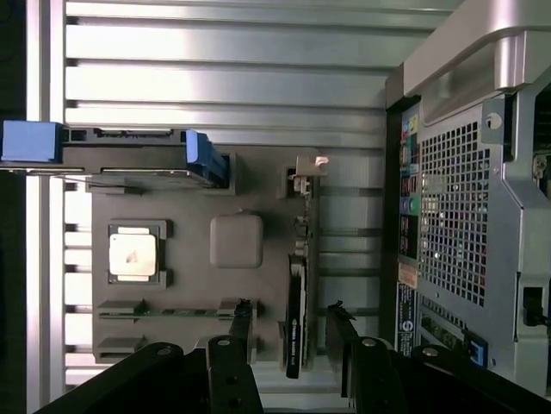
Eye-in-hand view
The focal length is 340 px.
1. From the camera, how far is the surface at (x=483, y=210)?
19.8 centimetres.
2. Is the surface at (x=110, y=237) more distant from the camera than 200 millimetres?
Yes.
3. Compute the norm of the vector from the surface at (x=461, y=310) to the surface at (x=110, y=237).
28.7 centimetres.
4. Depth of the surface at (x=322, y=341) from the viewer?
33.6 centimetres.
